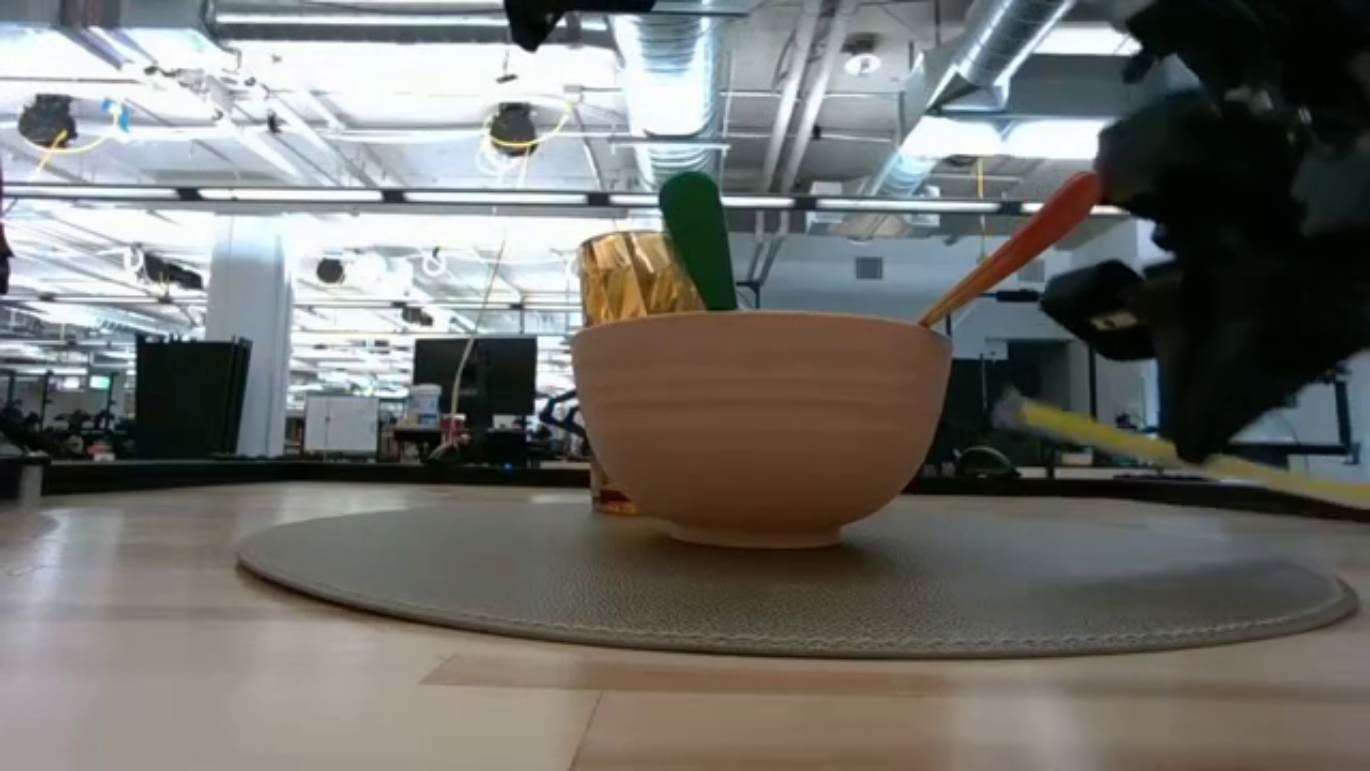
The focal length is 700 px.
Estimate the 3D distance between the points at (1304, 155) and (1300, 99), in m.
0.028
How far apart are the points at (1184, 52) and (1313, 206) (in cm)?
8.6
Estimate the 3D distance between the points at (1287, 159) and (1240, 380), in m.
0.083
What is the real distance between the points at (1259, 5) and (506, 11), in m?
0.389
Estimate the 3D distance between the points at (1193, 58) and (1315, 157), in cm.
6.7
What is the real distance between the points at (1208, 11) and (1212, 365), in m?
0.139
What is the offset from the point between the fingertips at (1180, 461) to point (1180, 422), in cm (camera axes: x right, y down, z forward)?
0.2, -1.5, 0.3
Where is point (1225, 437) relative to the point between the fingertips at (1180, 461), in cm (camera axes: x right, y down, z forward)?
1.3, -1.0, -0.6
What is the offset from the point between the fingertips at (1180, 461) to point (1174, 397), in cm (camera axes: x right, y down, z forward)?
0.3, -2.5, 0.7
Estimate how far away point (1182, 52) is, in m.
0.297
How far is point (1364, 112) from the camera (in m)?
0.273
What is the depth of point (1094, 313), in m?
0.364
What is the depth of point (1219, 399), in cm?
26.5
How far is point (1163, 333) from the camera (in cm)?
29.7
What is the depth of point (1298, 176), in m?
0.259
